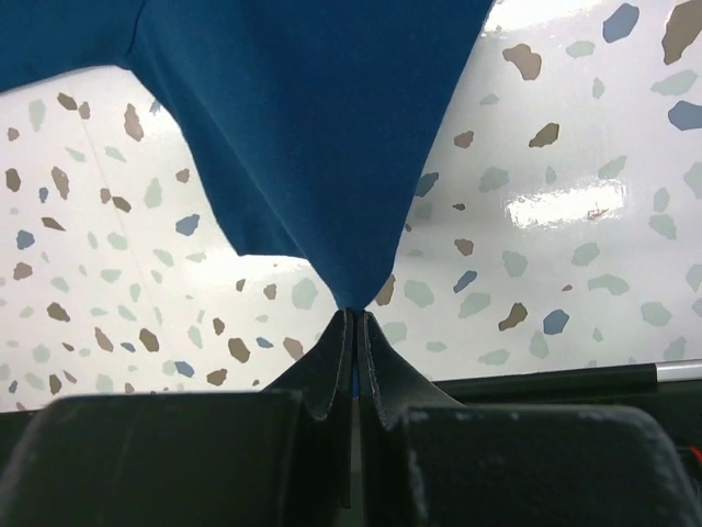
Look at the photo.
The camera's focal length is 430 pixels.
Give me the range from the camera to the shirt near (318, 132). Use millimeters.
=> Roughly 220 mm from the viewpoint.
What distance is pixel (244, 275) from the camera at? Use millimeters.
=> About 271 mm.
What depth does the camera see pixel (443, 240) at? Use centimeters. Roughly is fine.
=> I'd estimate 24 cm.
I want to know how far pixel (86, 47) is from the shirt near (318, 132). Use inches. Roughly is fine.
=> approx 6 in
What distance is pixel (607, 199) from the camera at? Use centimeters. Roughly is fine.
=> It's about 21 cm away.
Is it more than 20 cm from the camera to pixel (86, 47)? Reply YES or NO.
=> YES
